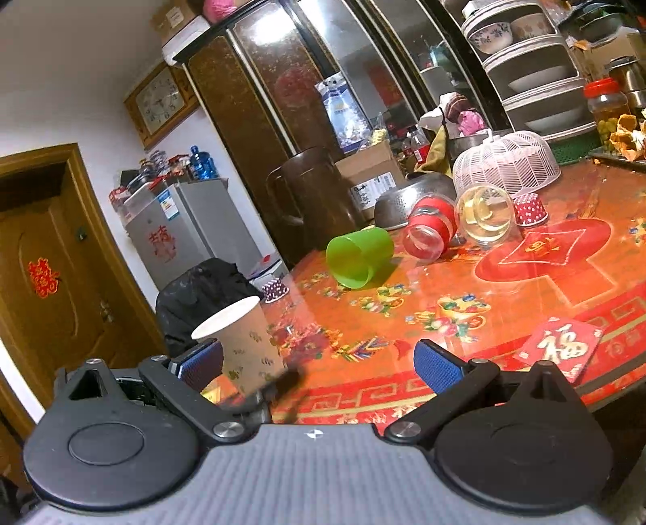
depth to the brown jug	73 cm
the green plastic cup grasp width	9 cm
the brown jug located at 319,192 / the dish rack located at 535,75 distance	59 cm
the dish rack range from camera	39 cm
